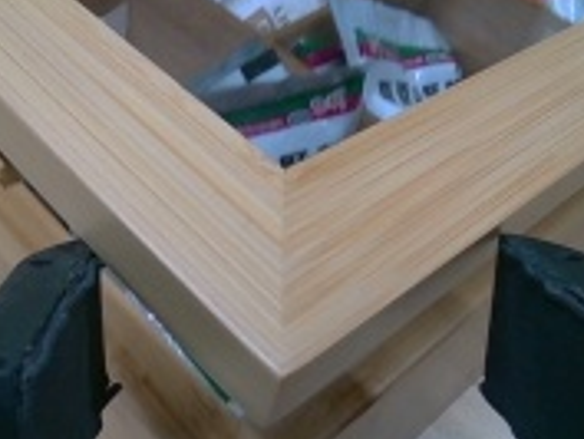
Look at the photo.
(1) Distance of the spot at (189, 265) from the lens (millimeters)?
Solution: It's 87 mm away.
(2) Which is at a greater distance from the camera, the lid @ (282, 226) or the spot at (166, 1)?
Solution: That would be the spot at (166, 1).
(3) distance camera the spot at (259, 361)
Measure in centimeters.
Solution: About 8.0 cm from the camera.
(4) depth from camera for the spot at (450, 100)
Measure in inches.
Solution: Maybe 5.0 in.
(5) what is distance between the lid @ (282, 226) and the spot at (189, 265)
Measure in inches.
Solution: Somewhere around 0.5 in.
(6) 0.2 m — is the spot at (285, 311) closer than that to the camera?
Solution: Yes.
